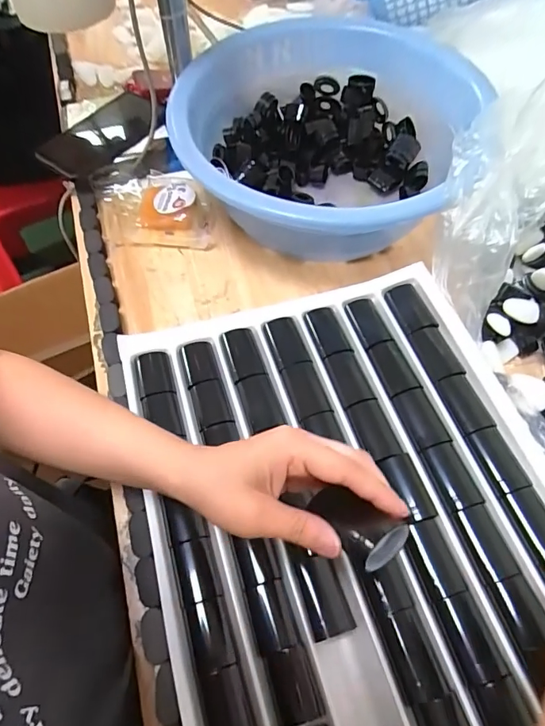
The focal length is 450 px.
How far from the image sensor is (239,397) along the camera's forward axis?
43.0 centimetres

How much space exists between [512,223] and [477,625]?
335mm

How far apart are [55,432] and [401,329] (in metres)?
0.33

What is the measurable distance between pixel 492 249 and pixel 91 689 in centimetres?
44.9

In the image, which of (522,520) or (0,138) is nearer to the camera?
(522,520)

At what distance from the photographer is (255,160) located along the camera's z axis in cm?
57.0

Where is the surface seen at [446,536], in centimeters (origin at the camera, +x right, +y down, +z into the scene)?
(14.0, 14.1, 35.4)

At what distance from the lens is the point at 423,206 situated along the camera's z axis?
0.42 metres

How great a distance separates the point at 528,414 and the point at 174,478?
328mm

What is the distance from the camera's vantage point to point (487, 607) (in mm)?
326

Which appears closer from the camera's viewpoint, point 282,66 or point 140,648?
point 140,648

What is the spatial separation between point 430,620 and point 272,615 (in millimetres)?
117

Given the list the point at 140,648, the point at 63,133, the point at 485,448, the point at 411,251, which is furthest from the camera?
the point at 63,133

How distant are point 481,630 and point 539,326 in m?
0.29

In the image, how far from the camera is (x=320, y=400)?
0.42m

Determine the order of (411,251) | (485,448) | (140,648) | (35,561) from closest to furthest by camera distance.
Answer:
1. (35,561)
2. (140,648)
3. (485,448)
4. (411,251)

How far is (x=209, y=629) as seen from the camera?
1.044 ft

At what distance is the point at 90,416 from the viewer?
0.31m

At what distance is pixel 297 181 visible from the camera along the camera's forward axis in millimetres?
597

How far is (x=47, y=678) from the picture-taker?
0.22m

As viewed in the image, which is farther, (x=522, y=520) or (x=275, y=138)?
(x=275, y=138)

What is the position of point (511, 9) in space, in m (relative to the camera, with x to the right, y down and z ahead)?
(0.321, -0.473, 0.647)

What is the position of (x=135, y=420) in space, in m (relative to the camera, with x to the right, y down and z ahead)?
(-0.096, 0.042, 0.313)
